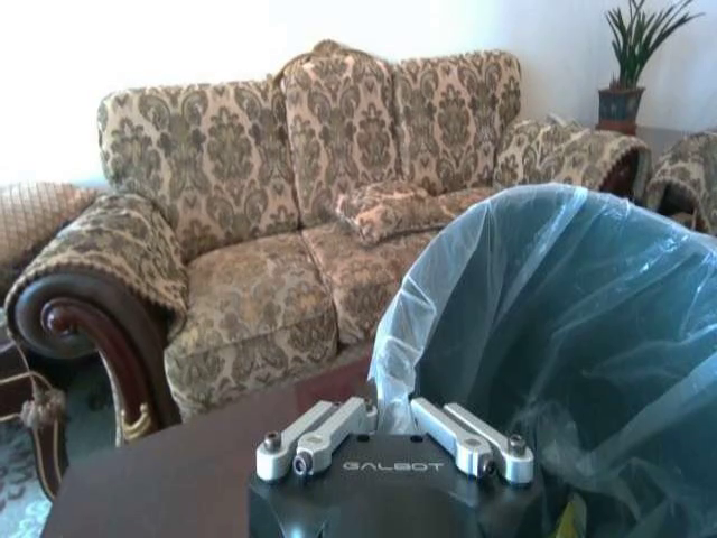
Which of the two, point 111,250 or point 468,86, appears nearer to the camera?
point 111,250

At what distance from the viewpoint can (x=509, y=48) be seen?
7.325 feet

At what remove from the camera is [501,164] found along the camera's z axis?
1944mm

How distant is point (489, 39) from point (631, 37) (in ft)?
3.003

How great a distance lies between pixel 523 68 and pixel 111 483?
2.544 metres

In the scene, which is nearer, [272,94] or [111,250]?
[111,250]

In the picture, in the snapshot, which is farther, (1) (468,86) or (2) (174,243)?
(1) (468,86)

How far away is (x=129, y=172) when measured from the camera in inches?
56.66

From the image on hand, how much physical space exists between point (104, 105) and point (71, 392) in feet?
2.679

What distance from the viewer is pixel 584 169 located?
1.530 meters

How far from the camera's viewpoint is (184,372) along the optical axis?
108.4 cm

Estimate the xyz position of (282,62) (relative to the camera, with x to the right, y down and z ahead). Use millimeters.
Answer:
(-399, -788, 1825)

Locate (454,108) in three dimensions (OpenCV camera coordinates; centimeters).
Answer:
(46.5, -62.3, 184.7)

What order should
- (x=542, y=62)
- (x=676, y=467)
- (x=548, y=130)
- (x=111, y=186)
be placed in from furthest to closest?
(x=542, y=62) > (x=548, y=130) > (x=111, y=186) > (x=676, y=467)

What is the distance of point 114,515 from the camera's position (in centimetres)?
59.1

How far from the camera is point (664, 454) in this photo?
0.258m

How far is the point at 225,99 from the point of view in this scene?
5.022 ft

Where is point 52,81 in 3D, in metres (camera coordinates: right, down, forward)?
(-1.316, -0.605, 1.541)

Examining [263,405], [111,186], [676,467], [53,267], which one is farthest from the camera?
[111,186]

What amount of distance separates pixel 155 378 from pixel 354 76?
1243 millimetres

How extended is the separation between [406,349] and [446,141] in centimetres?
175.5

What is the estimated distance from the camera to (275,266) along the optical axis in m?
1.369

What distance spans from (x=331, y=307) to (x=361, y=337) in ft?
0.444
